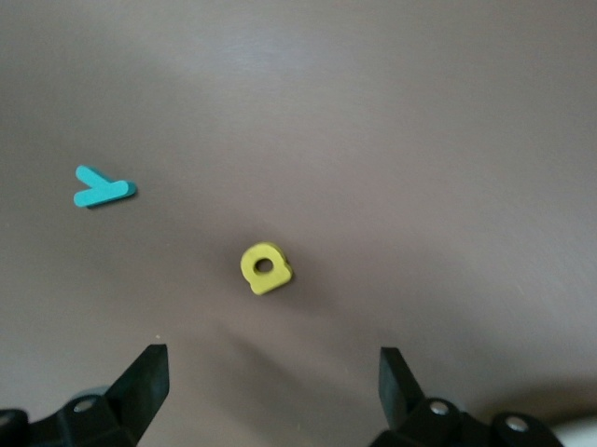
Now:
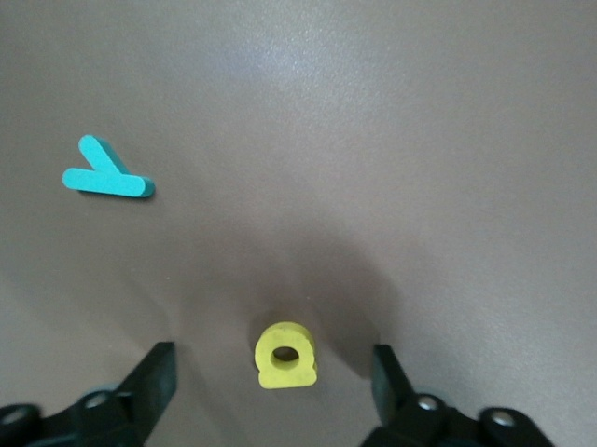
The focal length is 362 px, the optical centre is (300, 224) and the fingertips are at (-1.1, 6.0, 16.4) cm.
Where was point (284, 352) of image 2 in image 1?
[264, 265]
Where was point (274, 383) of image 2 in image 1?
[263, 288]
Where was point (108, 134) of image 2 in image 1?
[93, 160]
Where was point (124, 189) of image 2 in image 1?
[115, 193]
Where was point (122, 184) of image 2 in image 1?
[112, 190]
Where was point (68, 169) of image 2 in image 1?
[75, 194]
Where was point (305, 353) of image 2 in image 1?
[276, 258]
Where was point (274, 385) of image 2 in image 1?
[263, 289]
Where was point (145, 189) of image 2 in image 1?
[129, 188]
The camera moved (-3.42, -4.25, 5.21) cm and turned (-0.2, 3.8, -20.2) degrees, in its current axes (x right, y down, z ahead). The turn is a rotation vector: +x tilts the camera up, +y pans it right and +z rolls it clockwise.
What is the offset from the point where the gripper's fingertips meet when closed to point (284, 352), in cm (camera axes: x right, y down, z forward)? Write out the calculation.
In image 1: (264, 265)
Lens distortion: small
With the camera's turn undone = (264, 265) rotated by (0.2, -3.8, 20.2) degrees = (228, 245)
Disparity in y = 245 − 352 = -107 px
Pixels from centre = 245 − 224 = 21 px
Depth = (focal length × move down − pixels from centre × move ahead) ÷ disparity = (362 × (-4.25) − 21 × 5.21) ÷ (-107) = (-1538.5 − 109.41) ÷ (-107) = -1647.91 ÷ (-107) = 15.4 cm
Right of the camera = (x − centre x) × depth ÷ focal length = (284 − 300) × 15.4 ÷ 362 = -0.7 cm
Down from the camera = (y − centre y) × depth ÷ focal length = (352 − 224) × 15.4 ÷ 362 = 5.4 cm
Offset = (right, down, depth) − fingertips = (-0.7, 5.4, 15.4) − (-1.1, 6.0, 16.4) = (0.4, -0.6, -1.0) cm
If I closed now, would that point be between the fingertips? yes
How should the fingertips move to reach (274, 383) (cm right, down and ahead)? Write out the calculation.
In image 1: (263, 288)
Lens distortion: small
With the camera's turn undone = (263, 288) rotated by (0.2, -3.8, 20.2) degrees = (219, 266)
Disparity in y = 266 − 383 = -117 px
Pixels from centre = 266 − 224 = 42 px
Depth = (focal length × move down − pixels from centre × move ahead) ÷ disparity = (362 × (-4.25) − 42 × 5.21) ÷ (-117) = (-1538.5 − 218.82) ÷ (-117) = -1757.32 ÷ (-117) = 15.0 cm
Right of the camera = (x − centre x) × depth ÷ focal length = (274 − 300) × 15.0 ÷ 362 = -1.1 cm
Down from the camera = (y − centre y) × depth ÷ focal length = (383 − 224) × 15.0 ÷ 362 = 6.6 cm
Offset = (right, down, depth) − fingertips = (-1.1, 6.6, 15.0) − (-1.1, 6.0, 16.4) = (0.0, 0.6, -1.4) cm
If I closed now, would that point be between the fingertips? yes
